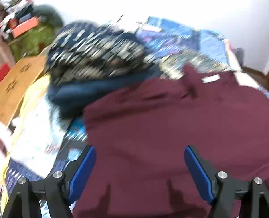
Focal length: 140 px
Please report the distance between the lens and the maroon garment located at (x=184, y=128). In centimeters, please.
22.8
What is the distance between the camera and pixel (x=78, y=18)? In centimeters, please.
119.8
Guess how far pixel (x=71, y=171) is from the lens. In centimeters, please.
7.3
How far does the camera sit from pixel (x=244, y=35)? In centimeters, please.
113.3
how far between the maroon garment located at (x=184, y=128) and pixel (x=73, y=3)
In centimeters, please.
164.0
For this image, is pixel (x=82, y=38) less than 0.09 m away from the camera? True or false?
False
